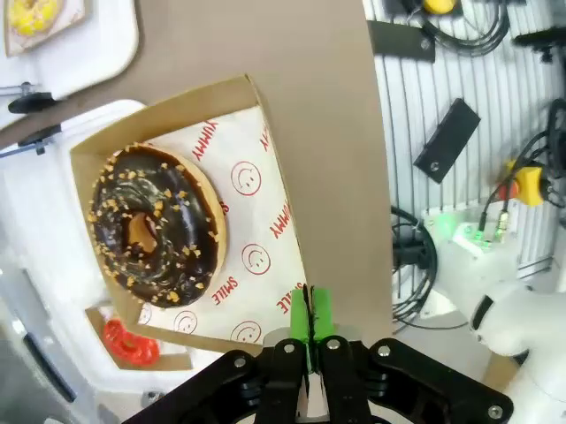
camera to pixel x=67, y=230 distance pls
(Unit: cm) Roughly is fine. approximately 38 centimetres
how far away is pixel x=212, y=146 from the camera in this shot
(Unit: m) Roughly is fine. approximately 0.16 metres
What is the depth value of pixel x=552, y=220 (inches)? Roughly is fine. approximately 22 inches
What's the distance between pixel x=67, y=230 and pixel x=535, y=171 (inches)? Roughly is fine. approximately 30 inches
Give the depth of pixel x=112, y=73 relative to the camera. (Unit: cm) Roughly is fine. approximately 29 centimetres
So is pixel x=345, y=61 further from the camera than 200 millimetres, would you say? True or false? true
